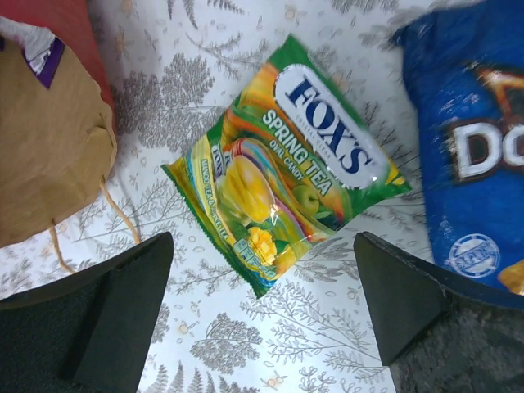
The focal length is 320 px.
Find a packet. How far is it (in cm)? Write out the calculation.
Position in the image: (290, 164)
Edges: (201, 222), (353, 110)
Size in pixels = sqrt((353 - 201)**2 + (222 - 110)**2) = 189 px
Physical size ~ 14.8 cm
Distance from the camera = focal length * physical size / size in pixels = 320 * 14.8 / 189 = 25.1 cm
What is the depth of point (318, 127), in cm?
22.2
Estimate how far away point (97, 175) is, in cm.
29.5
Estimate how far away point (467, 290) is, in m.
0.08
